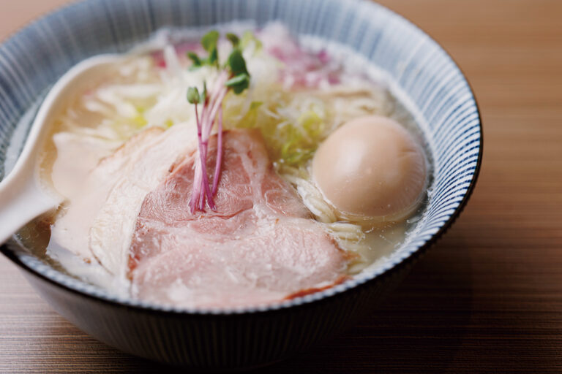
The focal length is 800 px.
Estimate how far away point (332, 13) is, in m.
0.397
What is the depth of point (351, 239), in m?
0.302
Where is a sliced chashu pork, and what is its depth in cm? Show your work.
Pixel: (230, 237)
Opposite edges: (132, 241), (325, 232)
Span in pixels = sqrt((325 - 132)**2 + (241 - 232)**2) = 193 px
Physical span ~ 6.9 cm
Depth = focal length * physical span / span in pixels = 800 * 6.9 / 193 = 28.6 cm
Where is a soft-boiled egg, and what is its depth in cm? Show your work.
Pixel: (372, 169)
Opposite edges: (316, 152), (424, 187)
Span in pixels = sqrt((424 - 316)**2 + (187 - 152)**2) = 114 px
Physical span ~ 4.4 cm
Depth = focal length * physical span / span in pixels = 800 * 4.4 / 114 = 30.9 cm
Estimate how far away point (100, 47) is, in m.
0.387
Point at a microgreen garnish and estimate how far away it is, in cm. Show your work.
Pixel: (213, 109)
Opposite edges: (200, 209), (227, 33)
Span in pixels = sqrt((227 - 200)**2 + (209 - 33)**2) = 178 px
Physical span ~ 7.4 cm
Depth = focal length * physical span / span in pixels = 800 * 7.4 / 178 = 33.3 cm
